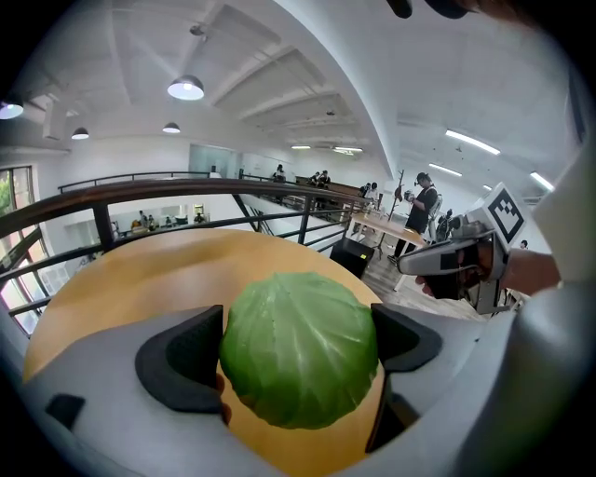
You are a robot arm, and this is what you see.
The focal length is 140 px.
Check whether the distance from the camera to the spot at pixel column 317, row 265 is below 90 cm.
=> Yep
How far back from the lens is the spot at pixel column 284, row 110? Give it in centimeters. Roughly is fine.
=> 393 cm
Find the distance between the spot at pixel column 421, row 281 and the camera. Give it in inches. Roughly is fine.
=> 7 in
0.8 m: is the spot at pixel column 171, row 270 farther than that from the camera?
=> Nope
